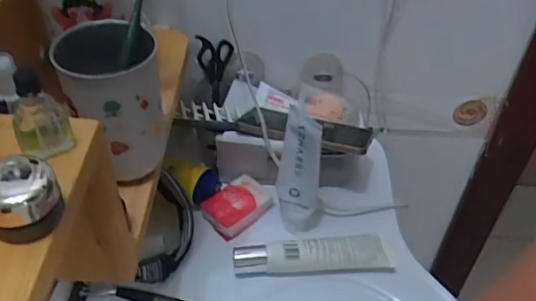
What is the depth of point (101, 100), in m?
0.389
